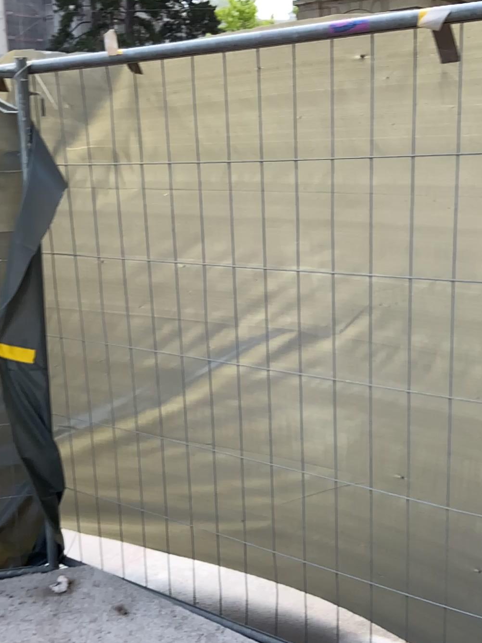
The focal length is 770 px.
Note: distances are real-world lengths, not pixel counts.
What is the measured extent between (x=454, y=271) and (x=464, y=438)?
1.77ft

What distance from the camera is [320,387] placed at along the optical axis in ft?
8.63

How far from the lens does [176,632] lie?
2.30 metres

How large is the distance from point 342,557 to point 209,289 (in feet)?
3.49

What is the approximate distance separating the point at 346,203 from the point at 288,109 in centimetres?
32

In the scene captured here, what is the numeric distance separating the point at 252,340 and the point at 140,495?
2.84 ft

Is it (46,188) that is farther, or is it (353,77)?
(46,188)

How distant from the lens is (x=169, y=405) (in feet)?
9.67

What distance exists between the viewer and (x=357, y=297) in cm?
241

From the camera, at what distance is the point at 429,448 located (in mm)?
2447

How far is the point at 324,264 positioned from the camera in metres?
2.43

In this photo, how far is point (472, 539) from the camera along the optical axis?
7.88 ft

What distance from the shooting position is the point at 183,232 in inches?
107

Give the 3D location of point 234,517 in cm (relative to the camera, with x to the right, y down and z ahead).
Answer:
(-3, 75, 294)

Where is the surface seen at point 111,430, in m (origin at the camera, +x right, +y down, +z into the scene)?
(-0.52, 0.44, 3.08)

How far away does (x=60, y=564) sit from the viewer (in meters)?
2.78

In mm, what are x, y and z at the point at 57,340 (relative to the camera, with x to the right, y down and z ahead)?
(-749, 77, 3121)

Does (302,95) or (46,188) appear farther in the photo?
(46,188)

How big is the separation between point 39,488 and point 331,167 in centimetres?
157

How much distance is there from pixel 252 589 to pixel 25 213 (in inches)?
63.1
